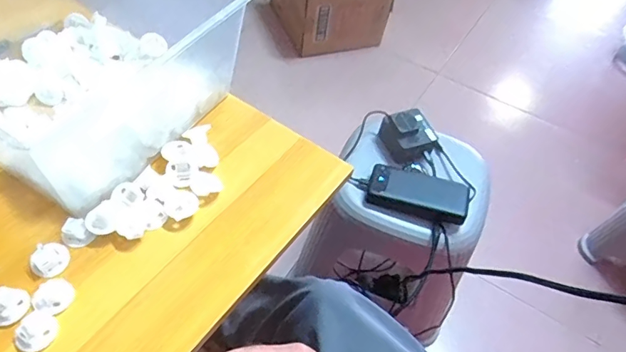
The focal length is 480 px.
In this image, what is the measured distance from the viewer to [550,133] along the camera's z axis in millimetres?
1360

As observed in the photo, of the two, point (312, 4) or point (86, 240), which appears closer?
point (86, 240)

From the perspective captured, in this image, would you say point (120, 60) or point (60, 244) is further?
point (120, 60)

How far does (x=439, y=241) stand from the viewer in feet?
2.448

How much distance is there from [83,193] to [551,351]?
968 mm

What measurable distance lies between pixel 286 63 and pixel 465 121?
58.2 centimetres

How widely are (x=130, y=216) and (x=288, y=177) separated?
16.5cm

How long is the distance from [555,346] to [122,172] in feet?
3.077

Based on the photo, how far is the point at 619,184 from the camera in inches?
54.09

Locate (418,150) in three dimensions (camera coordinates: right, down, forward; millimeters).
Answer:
(177, -43, 817)

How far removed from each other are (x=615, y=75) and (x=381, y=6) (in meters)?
0.850

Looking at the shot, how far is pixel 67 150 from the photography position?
47.5 cm

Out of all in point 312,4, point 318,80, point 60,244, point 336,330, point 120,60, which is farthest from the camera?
point 318,80

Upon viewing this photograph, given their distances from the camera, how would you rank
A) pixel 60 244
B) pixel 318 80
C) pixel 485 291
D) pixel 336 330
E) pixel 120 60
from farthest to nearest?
pixel 318 80 → pixel 485 291 → pixel 120 60 → pixel 336 330 → pixel 60 244

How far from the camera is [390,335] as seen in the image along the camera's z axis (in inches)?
20.28

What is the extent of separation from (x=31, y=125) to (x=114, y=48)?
149mm

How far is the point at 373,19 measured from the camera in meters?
1.424

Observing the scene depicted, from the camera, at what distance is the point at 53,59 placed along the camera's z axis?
0.590 metres

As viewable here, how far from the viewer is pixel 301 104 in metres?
1.577

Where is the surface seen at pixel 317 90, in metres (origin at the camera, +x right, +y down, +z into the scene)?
(0.015, -0.277, 1.558)

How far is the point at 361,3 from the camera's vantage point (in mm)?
1354

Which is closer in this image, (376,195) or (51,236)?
(51,236)

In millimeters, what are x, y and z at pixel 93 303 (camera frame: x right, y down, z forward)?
(-199, 115, 423)
